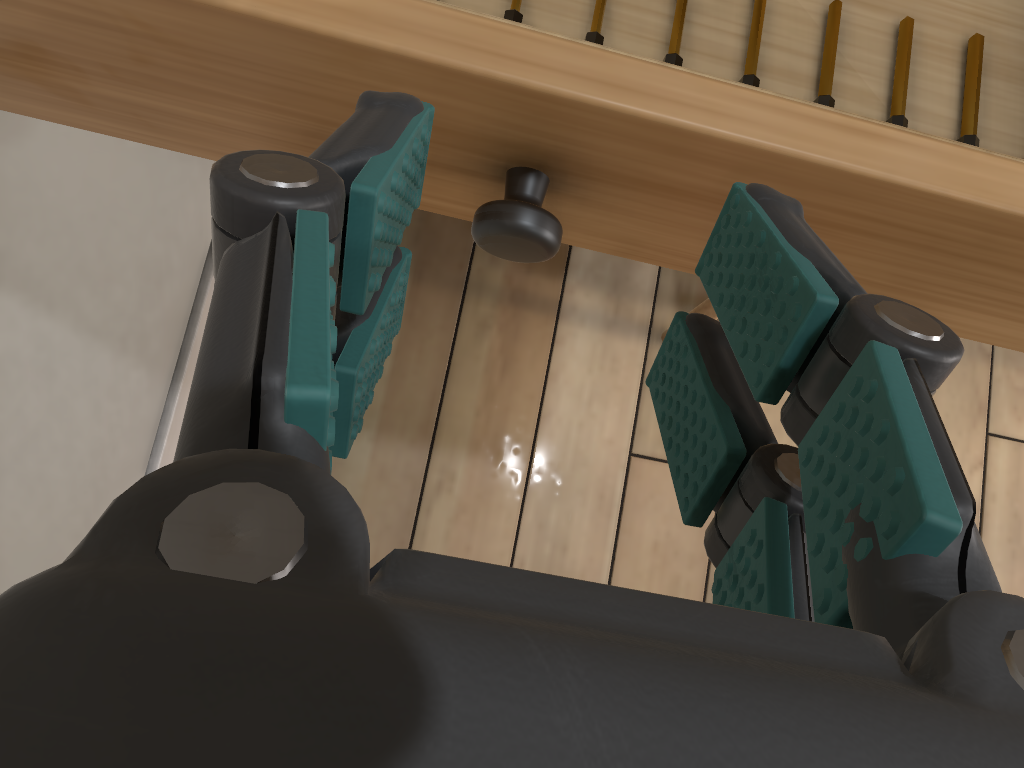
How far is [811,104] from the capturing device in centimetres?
18.1

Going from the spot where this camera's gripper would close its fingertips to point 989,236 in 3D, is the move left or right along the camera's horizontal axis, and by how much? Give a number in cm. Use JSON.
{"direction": "right", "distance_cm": 12.9}

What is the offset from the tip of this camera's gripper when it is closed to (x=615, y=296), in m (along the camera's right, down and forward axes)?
(0.144, -0.112, 0.845)

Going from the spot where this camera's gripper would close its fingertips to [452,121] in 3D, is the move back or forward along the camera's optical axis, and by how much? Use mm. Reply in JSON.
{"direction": "forward", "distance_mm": 56}

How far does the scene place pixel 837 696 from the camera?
0.04 metres

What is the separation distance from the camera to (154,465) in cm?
76.1

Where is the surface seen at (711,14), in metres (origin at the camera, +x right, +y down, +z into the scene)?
(0.081, -0.150, 0.268)

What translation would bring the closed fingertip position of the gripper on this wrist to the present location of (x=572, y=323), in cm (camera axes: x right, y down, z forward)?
(8.0, -7.1, 83.1)

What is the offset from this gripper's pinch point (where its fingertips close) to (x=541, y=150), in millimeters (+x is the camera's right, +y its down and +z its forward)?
(0, -50, 62)

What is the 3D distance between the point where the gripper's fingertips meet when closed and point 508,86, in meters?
0.07

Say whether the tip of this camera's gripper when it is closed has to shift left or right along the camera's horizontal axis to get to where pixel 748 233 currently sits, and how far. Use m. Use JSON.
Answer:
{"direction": "right", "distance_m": 0.034}

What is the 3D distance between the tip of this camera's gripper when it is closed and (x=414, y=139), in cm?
3.9

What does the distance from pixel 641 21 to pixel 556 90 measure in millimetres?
130

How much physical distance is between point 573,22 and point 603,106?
0.12m

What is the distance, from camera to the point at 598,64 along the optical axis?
165mm

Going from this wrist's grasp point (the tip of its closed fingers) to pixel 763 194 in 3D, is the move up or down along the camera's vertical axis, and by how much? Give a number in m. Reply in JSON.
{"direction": "up", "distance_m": 0.018}

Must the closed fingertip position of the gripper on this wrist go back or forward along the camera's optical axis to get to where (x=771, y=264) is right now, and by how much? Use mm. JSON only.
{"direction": "back", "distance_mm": 21}

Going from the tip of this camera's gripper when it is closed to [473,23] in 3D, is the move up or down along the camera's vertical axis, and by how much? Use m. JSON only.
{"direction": "up", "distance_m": 0.071}

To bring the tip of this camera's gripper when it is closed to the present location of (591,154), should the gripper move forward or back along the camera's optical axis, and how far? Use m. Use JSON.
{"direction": "forward", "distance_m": 0.059}

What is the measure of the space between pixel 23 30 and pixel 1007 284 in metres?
0.30
